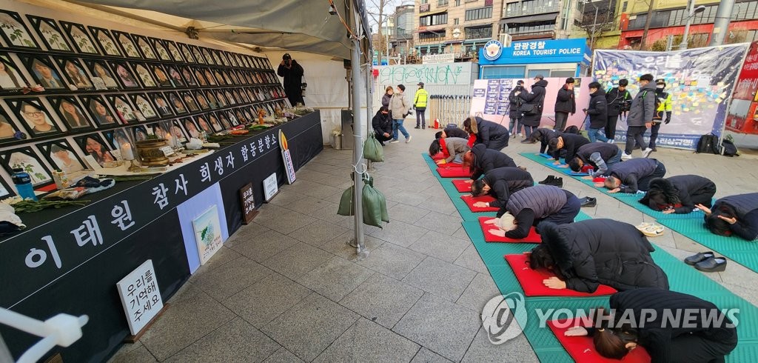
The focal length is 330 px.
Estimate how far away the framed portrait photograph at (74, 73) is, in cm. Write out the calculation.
Edges: (56, 57), (93, 88)
Actual span ≈ 44.0 cm
Apparent span = √((93 - 56)² + (88 - 57)²) = 48 px
Distance from the camera = focal length × actual span / apparent span = 330 × 44.0 / 48 = 302.5 cm
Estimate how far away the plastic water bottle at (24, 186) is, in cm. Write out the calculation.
Edges: (18, 168), (27, 199)
Actual span ≈ 21.7 cm
Apparent span = √((27 - 18)² + (199 - 168)²) = 32 px
Distance from the camera = focal length × actual span / apparent span = 330 × 21.7 / 32 = 223.8 cm
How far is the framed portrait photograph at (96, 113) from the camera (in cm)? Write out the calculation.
Edges: (79, 96), (118, 123)
Actual span ≈ 46.2 cm
Apparent span = √((118 - 79)² + (123 - 96)²) = 47 px
Distance from the camera = focal length × actual span / apparent span = 330 × 46.2 / 47 = 324.4 cm
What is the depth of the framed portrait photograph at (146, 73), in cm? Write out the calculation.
Edges: (136, 63), (152, 87)
Actual span ≈ 33.5 cm
Apparent span = √((152 - 136)² + (87 - 63)²) = 29 px
Distance from the camera = focal length × actual span / apparent span = 330 × 33.5 / 29 = 381.2 cm
